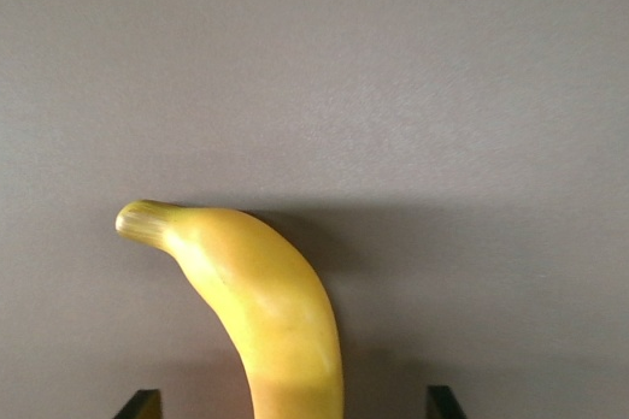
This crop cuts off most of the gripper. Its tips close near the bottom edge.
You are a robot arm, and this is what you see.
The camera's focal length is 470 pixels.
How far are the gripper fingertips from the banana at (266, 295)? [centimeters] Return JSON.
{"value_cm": 3.9}
